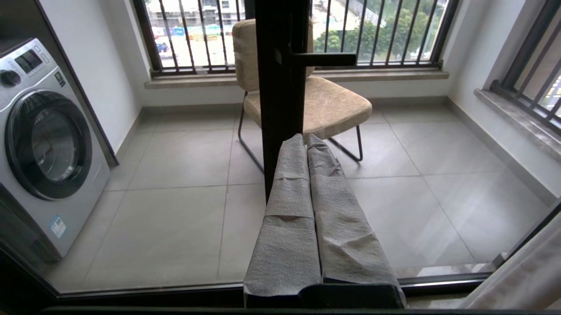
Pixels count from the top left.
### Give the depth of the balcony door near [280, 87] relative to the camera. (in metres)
0.485 m.

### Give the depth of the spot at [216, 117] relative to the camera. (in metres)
2.322 m.

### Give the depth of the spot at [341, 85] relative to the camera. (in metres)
2.317 m.

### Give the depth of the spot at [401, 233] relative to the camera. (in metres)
1.455 m.

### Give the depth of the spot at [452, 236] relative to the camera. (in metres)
1.430 m.

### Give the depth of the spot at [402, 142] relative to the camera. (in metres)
2.070 m.

